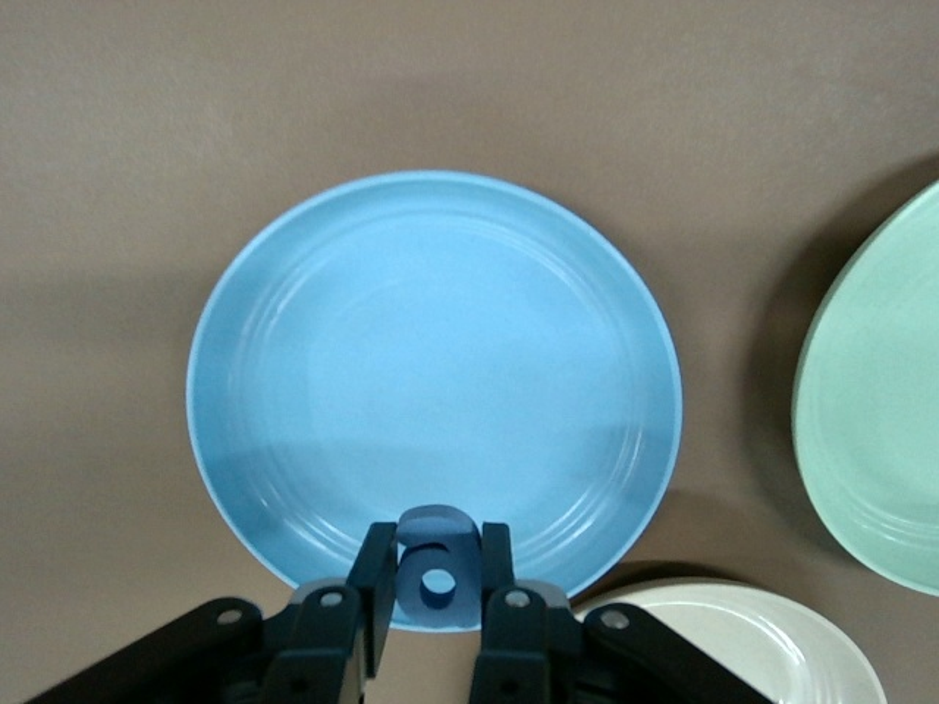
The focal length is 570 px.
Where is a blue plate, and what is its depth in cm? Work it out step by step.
Position in the image: (429, 336)
Opposite edges: (189, 372), (680, 388)
Span in the image = sqrt((680 - 189)^2 + (388 - 372)^2) = 491 px
Real span ≈ 19.0 cm
Distance = focal length * real span / span in the image = 570 * 19.0 / 491 = 22.1 cm
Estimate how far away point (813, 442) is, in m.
0.229
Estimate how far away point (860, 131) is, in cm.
21.7
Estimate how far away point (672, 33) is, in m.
0.209
